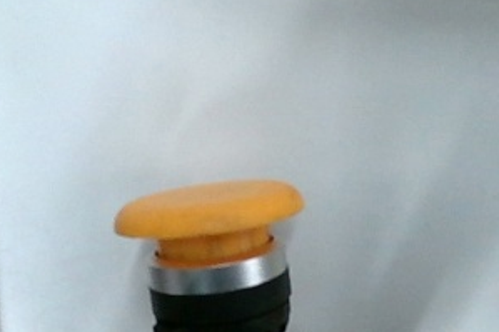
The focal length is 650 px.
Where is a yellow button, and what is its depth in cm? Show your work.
Pixel: (209, 222)
Edges: (125, 236), (300, 211)
Apparent span = √((300 - 125)² + (236 - 211)²) = 177 px
Physical span ≈ 3.8 cm
Depth = focal length × physical span / apparent span = 650 × 3.8 / 177 = 14.0 cm
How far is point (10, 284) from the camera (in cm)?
18.1
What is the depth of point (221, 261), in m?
0.13
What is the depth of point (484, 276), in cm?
18.8
